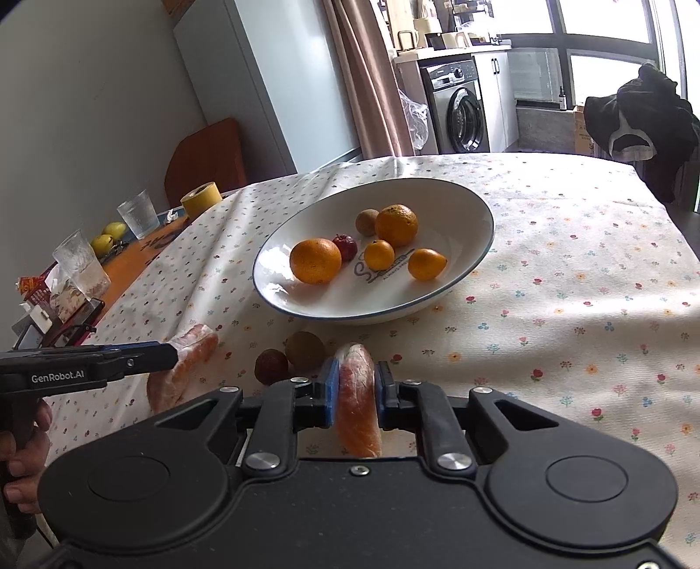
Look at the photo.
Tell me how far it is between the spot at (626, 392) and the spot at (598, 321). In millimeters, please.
54 millimeters
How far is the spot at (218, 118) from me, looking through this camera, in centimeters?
113.6 centimeters
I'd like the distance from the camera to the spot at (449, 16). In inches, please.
76.1 inches
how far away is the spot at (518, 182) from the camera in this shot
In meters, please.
0.353 meters
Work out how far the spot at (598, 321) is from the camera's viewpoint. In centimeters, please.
17.2 centimeters
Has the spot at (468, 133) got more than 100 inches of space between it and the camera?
no
